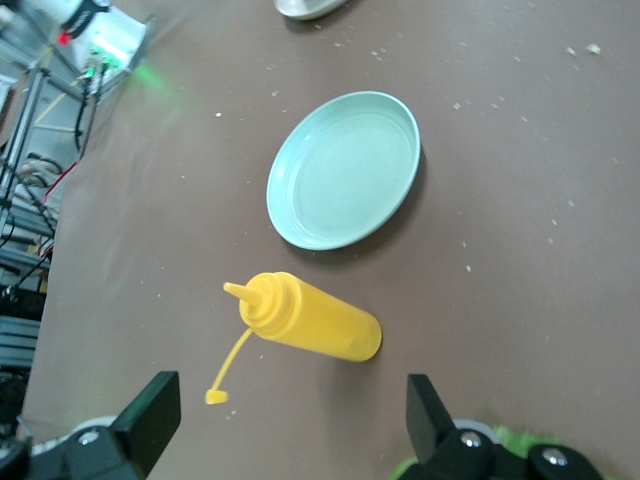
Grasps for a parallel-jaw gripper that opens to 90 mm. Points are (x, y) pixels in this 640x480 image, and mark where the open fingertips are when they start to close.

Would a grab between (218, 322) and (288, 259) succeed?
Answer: Yes

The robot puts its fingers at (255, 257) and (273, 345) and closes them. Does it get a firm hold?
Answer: Yes

